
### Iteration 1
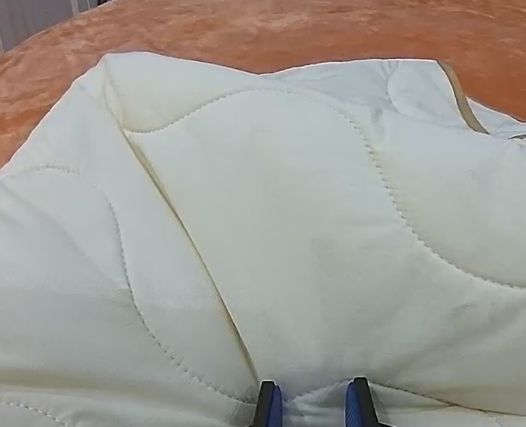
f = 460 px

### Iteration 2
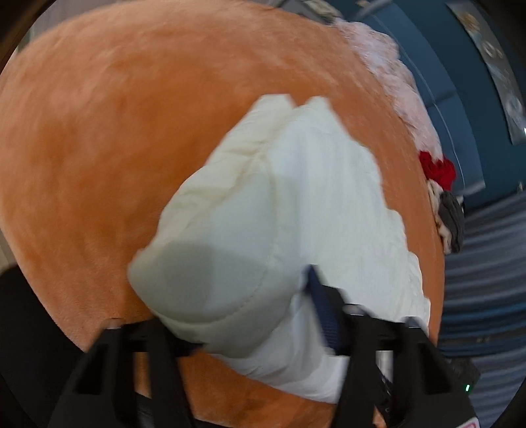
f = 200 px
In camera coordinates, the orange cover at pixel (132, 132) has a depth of 12.0cm.
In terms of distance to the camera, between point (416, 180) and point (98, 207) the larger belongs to point (416, 180).
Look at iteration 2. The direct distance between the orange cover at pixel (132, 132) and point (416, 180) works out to 96.9cm.
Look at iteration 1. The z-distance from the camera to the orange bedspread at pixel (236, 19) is 48.1cm.
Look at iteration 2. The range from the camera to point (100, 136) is 10.4cm.
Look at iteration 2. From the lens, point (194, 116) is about 15.7cm away.
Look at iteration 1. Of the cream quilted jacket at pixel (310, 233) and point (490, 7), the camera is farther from point (490, 7).
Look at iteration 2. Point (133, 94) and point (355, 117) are 44.2cm apart.
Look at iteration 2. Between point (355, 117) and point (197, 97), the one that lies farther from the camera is point (355, 117).
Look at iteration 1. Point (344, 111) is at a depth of 12.8cm.
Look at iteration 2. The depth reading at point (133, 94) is 12.2cm.
